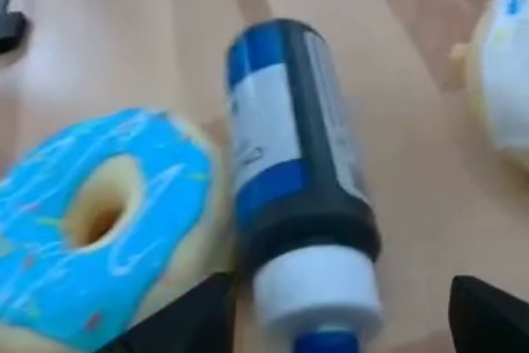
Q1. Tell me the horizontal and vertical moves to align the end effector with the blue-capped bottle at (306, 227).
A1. 0.8 centimeters left, 1.2 centimeters up

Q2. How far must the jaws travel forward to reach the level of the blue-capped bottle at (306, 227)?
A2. 0.9 centimeters

